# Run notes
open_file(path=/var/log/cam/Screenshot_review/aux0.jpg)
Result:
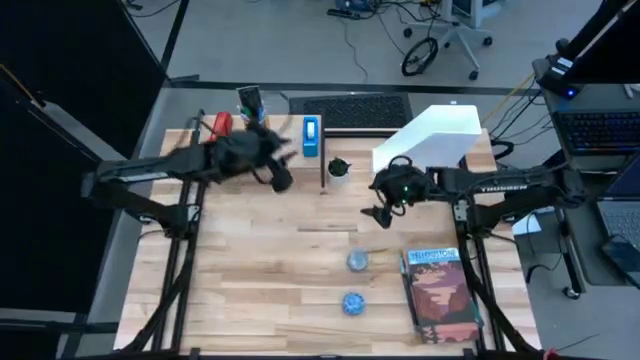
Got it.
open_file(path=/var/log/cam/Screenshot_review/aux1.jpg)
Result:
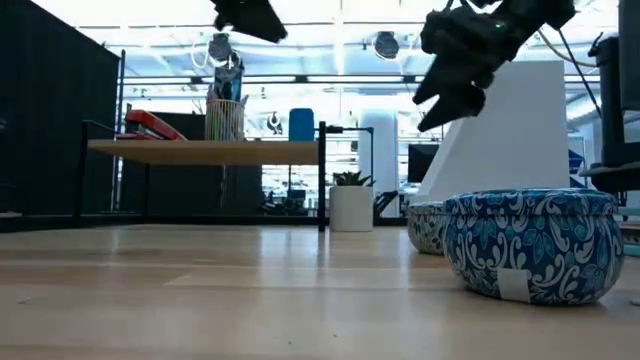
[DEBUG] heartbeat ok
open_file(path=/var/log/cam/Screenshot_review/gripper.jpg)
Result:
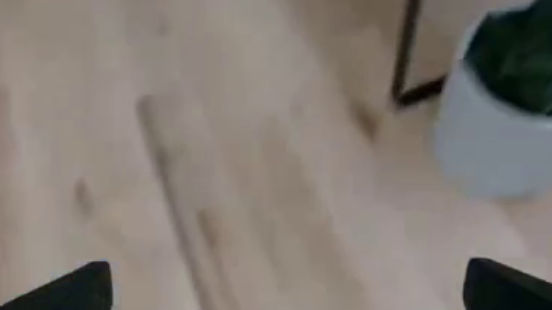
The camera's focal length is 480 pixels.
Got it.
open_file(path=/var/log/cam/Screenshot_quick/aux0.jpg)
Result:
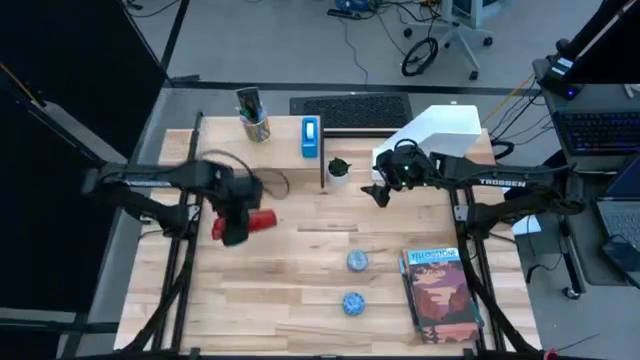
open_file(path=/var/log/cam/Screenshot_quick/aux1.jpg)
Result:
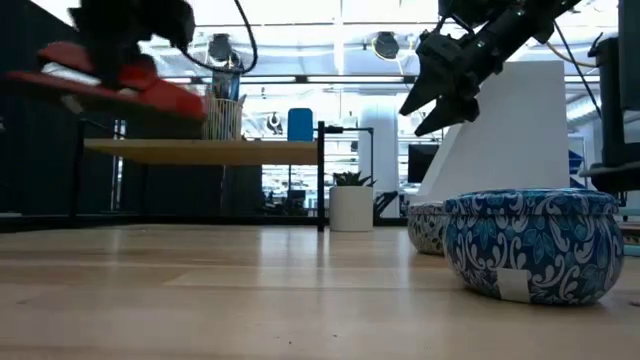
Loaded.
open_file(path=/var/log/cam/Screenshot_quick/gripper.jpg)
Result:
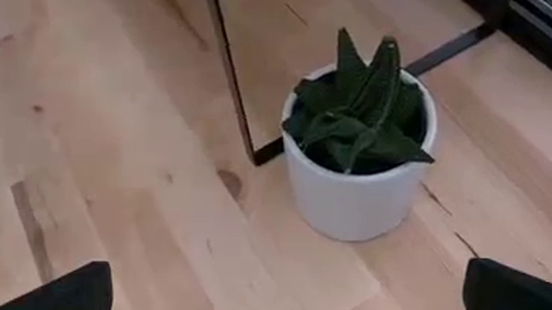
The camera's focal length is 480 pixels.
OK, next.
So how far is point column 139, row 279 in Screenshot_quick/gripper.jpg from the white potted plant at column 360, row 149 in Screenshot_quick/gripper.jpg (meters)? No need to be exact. 0.16
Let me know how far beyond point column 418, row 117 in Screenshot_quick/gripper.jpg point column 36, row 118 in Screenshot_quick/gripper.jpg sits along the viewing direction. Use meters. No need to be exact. 0.12
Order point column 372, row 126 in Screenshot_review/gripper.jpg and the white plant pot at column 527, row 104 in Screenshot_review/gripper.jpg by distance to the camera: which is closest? white plant pot at column 527, row 104 in Screenshot_review/gripper.jpg
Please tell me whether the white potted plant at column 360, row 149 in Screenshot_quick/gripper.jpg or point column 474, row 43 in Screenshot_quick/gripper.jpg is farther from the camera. point column 474, row 43 in Screenshot_quick/gripper.jpg
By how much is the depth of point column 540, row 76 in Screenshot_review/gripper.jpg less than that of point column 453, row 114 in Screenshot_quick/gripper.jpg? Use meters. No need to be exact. 0.11
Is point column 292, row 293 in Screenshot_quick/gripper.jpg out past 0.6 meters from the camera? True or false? False.
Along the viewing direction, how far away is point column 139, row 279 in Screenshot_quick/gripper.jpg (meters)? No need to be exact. 0.28
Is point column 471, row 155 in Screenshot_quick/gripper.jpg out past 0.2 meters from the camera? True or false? True.
